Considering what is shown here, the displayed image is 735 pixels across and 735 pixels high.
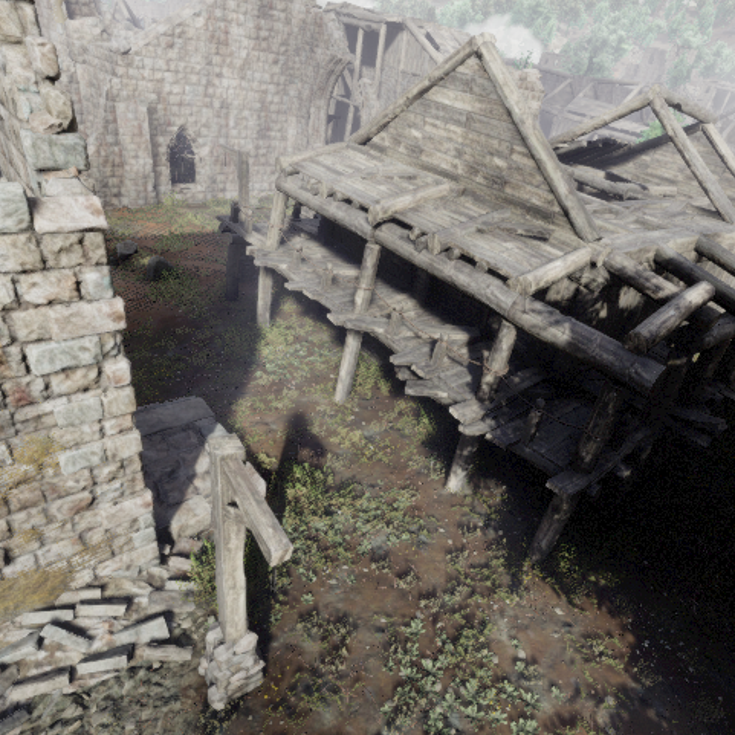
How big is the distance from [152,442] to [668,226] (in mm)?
14070

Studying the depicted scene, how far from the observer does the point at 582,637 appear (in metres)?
8.49

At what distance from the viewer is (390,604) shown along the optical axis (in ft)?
29.0

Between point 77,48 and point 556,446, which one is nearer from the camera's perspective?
point 556,446

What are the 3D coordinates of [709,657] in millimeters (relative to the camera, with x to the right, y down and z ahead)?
(6253, 5301, 8240)

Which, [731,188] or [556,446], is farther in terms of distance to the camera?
[731,188]

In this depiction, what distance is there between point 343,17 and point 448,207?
3412cm

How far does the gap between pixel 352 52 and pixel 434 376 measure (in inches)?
1605

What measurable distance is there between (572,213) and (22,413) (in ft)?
33.4

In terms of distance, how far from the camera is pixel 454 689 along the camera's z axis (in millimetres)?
7624

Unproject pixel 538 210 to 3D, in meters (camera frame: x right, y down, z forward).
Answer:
(3.89, -3.52, 10.92)

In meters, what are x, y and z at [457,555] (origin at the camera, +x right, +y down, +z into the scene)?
(1.90, 3.92, 9.86)

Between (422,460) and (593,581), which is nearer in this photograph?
(593,581)

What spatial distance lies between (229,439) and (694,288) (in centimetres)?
843

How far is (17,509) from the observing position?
6.82m

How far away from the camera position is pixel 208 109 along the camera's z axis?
2717 cm

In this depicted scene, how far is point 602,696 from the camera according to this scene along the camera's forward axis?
7.64 meters

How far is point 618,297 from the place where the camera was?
11054 mm

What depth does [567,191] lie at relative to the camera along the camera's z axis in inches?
405

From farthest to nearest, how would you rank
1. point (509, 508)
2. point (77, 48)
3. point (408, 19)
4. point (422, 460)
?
point (408, 19)
point (77, 48)
point (422, 460)
point (509, 508)

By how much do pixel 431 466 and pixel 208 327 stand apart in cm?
925

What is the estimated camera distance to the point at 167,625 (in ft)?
26.7

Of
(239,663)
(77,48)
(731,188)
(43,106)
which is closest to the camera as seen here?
(43,106)
